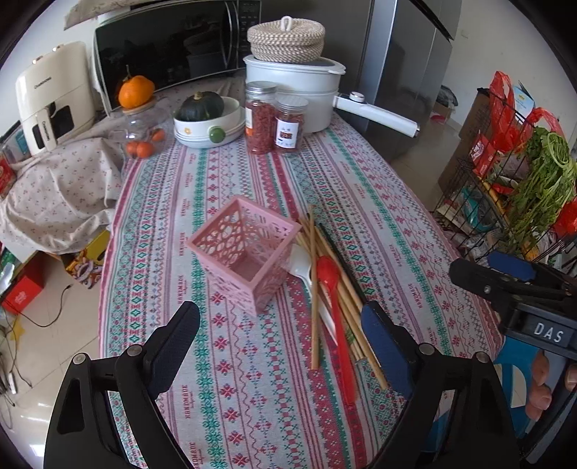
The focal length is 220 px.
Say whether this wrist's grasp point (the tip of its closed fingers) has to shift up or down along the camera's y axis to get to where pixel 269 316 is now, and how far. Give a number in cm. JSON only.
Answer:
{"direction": "down", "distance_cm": 5.2}

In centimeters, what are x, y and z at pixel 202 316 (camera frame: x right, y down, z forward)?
(-9.6, 8.8, 24.5)

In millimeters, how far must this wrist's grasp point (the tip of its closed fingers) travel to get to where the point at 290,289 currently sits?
146

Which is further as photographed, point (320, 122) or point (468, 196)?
point (320, 122)

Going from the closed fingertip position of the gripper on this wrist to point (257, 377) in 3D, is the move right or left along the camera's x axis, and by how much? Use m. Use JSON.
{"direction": "left", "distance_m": 0.026}

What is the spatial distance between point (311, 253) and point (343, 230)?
0.254ft

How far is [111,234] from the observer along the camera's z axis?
0.301 meters

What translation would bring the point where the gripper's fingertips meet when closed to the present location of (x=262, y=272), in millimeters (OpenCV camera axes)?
(-15, -12, 41)

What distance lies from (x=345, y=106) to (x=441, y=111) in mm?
2423

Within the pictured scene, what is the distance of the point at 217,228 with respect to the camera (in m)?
0.212

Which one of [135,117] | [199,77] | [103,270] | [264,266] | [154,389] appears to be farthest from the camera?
[199,77]

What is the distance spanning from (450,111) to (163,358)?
2988mm

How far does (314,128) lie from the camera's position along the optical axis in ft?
1.553

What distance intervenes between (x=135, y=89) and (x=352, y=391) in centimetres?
60.9

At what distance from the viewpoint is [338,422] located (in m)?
0.174

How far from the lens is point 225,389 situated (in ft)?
0.645

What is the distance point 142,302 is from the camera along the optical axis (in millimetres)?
245

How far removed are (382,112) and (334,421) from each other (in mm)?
576

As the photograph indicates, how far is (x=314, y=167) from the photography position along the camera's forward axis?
1.390 ft

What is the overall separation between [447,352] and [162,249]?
1.440 ft

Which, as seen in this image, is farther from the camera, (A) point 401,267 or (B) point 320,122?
(B) point 320,122

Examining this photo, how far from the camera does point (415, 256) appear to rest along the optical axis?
1.015 ft

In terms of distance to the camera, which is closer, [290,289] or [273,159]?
[290,289]

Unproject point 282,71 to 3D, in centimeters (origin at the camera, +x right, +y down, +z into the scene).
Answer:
(0.0, -34.0, 34.2)

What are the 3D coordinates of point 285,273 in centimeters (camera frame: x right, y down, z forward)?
(0.4, 3.6, 26.5)

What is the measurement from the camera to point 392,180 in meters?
0.422

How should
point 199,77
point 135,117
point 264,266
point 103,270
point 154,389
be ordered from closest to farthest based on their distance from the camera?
point 154,389, point 264,266, point 103,270, point 135,117, point 199,77
